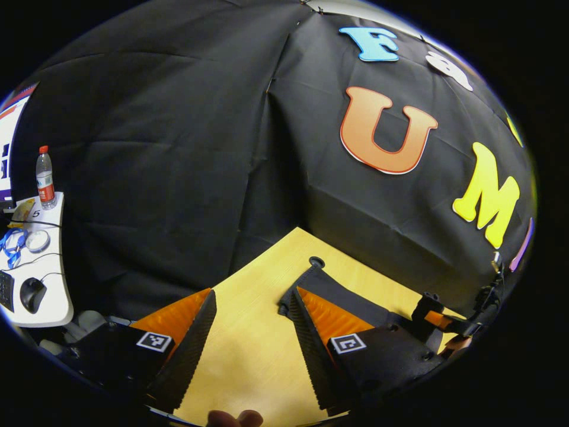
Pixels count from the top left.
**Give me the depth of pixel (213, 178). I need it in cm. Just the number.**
62.2

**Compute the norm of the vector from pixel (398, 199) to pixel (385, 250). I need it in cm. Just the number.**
19.8

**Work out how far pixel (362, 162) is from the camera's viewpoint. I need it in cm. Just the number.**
52.7

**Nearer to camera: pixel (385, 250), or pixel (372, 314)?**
pixel (372, 314)

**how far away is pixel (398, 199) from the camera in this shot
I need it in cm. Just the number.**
50.4

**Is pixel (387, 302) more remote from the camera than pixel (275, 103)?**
nope

